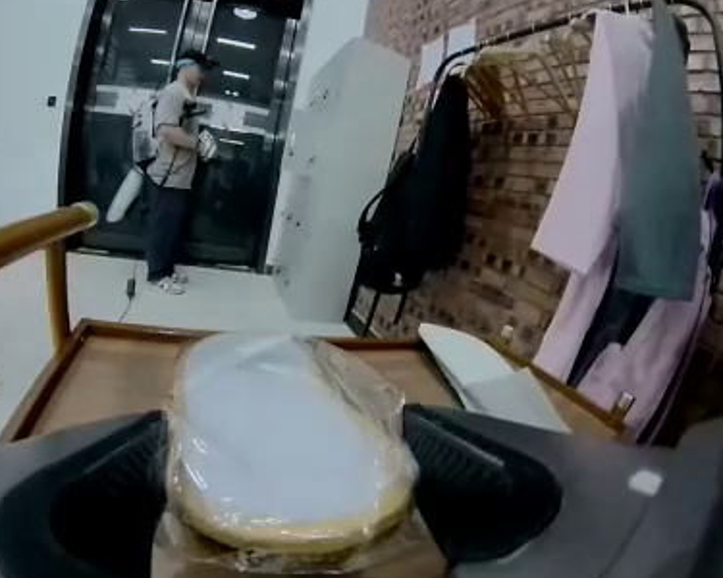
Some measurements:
How far away does point (70, 417) sit from the point where this was shot? (Unit: m)
=> 0.14 m.
From where this photo was taken, how far away is point (307, 216)? (Unit: m)
=> 1.87 m.
How far off is point (126, 361) from point (186, 187)? (Unit: m)
=> 1.79 m.
From the camera's point of view, is point (430, 355) or point (126, 361) farther away?
=> Point (430, 355).
Tell me the distance from the viewpoint to point (153, 87). (Unit: m)
=> 1.73 m.
please estimate depth for point (238, 124)
(Unit: m)
=> 2.20 m.
